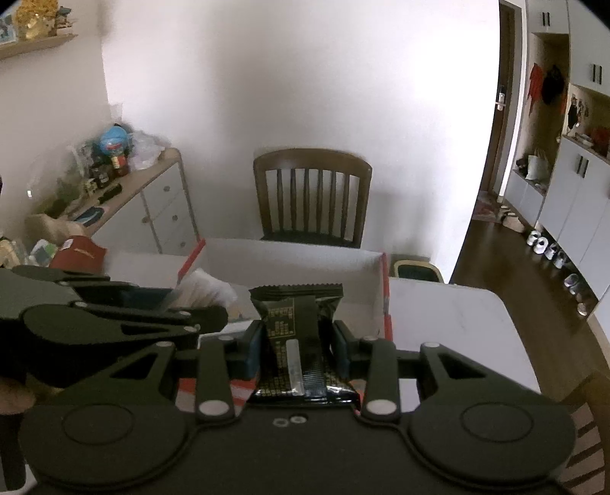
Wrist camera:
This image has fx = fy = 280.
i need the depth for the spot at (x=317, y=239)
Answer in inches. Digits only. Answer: 46.4
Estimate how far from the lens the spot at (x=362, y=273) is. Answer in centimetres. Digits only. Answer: 41.1
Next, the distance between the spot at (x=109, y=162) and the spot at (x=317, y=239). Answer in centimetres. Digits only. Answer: 94.1
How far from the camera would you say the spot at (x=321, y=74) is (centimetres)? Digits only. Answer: 84.3
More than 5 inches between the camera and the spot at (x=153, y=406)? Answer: no
